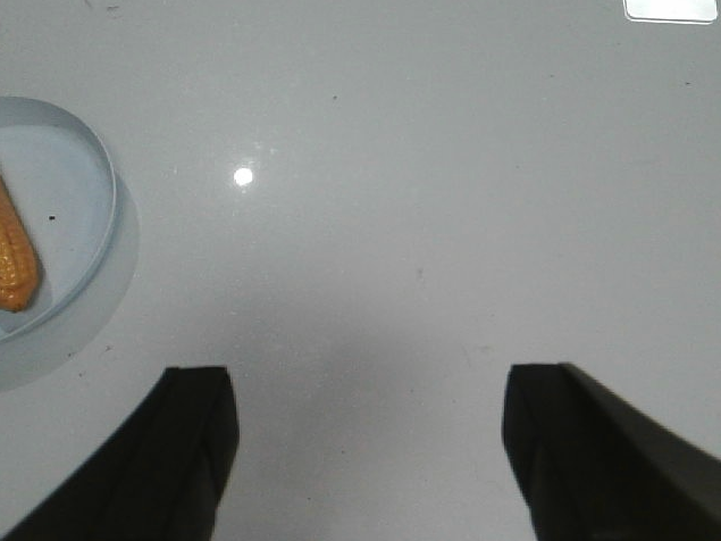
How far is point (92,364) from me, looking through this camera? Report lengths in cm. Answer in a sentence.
Point (92,364) appears at a camera distance of 34.5 centimetres.
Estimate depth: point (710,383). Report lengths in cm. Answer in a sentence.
The camera sees point (710,383) at a depth of 33.9 centimetres.
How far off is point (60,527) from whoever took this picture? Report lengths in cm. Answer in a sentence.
In camera coordinates, point (60,527) has a depth of 7.1 centimetres.
